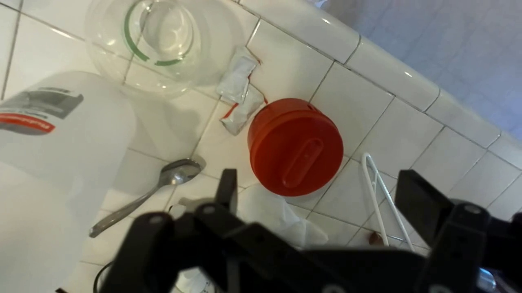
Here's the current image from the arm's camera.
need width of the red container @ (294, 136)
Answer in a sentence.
The red container @ (294, 136) is approximately 11.3 cm in width.
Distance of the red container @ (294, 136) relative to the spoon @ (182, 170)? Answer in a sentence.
Taking depth into account, the spoon @ (182, 170) and the red container @ (294, 136) are 15.8 cm apart.
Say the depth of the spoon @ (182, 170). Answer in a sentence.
The photo places the spoon @ (182, 170) at a depth of 39.9 cm.
